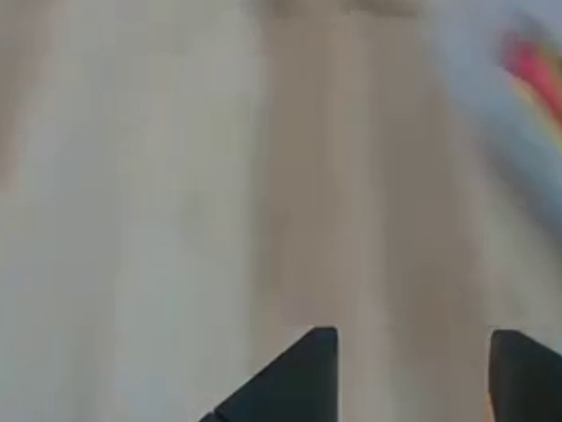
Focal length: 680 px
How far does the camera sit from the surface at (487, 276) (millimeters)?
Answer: That's 242 millimeters.
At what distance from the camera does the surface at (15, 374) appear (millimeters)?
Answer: Approximately 209 millimeters.
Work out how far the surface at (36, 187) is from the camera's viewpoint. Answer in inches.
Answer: Looks like 9.9 inches.
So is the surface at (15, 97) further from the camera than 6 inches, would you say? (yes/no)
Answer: yes
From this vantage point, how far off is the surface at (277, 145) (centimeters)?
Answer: It's about 27.3 centimeters away.
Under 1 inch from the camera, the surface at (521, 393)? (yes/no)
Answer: no
